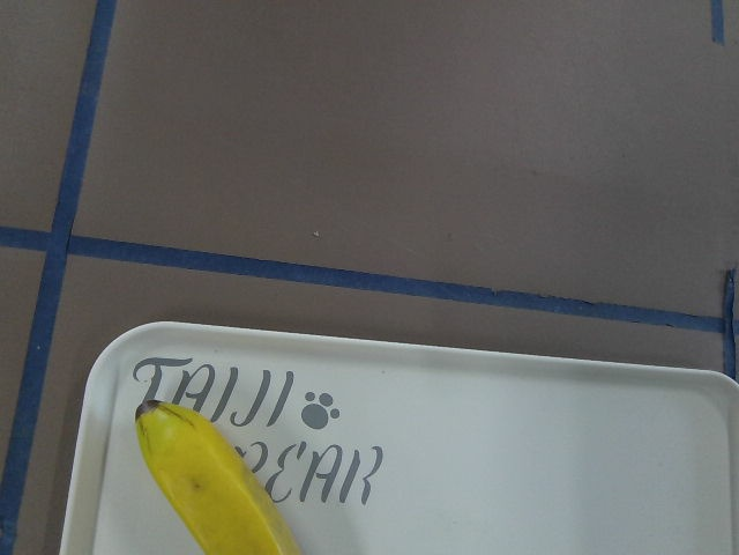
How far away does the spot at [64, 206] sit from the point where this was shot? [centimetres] 27cm.
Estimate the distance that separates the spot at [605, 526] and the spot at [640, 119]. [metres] 0.26m.
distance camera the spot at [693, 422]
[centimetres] 33cm.
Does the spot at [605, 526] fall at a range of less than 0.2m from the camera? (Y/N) N.
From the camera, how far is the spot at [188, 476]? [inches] 9in.
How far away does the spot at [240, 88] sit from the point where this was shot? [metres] 0.30m.
